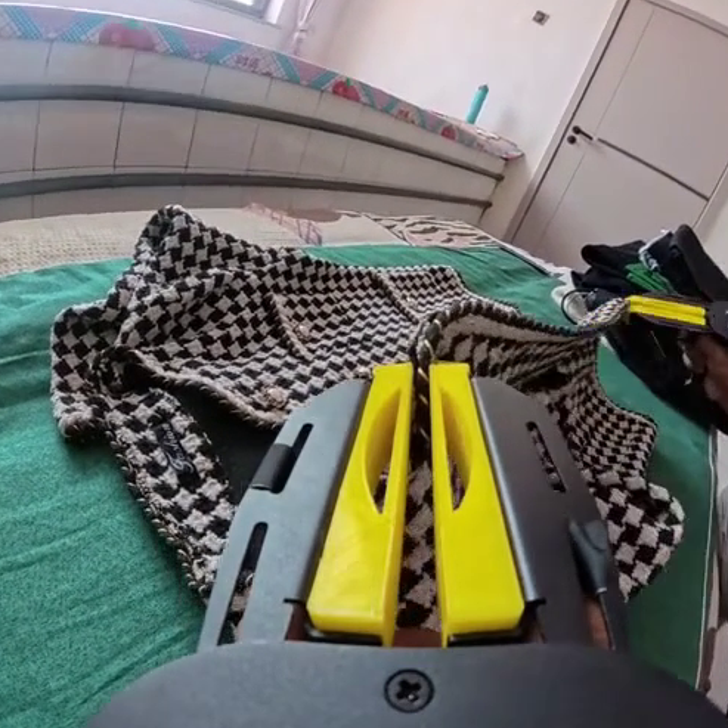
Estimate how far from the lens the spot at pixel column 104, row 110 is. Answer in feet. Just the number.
3.3
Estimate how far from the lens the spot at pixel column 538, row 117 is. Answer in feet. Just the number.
8.9
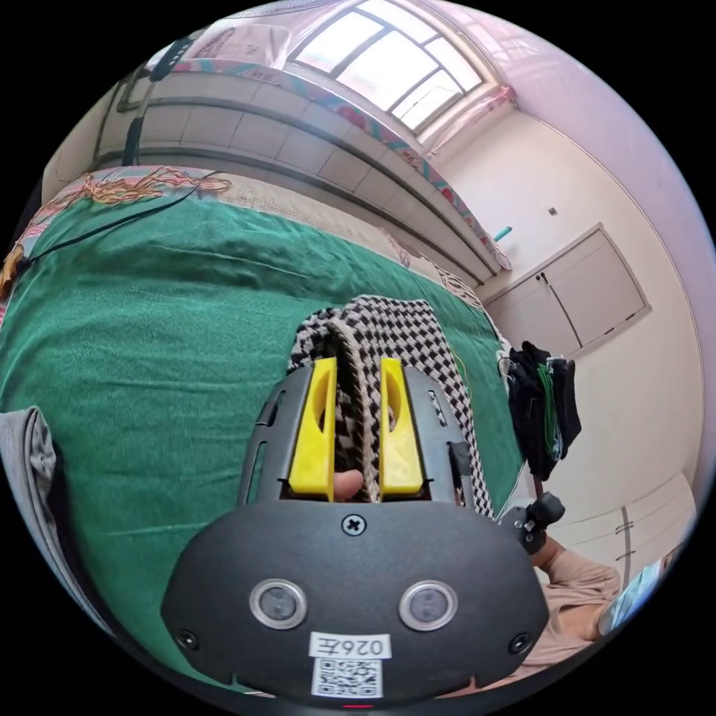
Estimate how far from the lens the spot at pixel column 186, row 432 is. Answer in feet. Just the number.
0.6
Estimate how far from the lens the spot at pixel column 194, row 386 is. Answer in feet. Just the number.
0.7
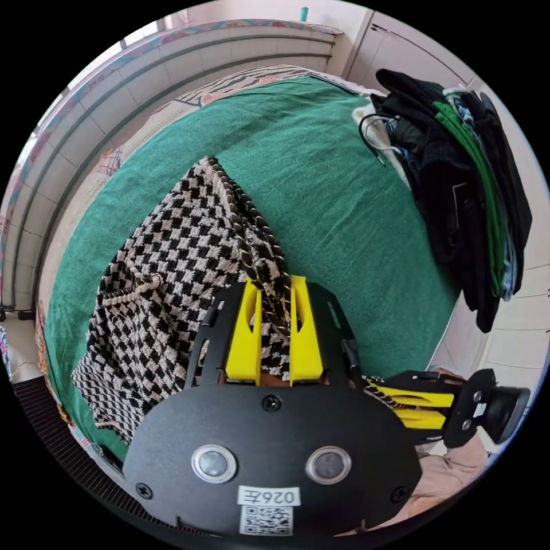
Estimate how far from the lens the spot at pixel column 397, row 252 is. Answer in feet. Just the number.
1.0
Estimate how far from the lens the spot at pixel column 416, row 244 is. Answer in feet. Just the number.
1.0
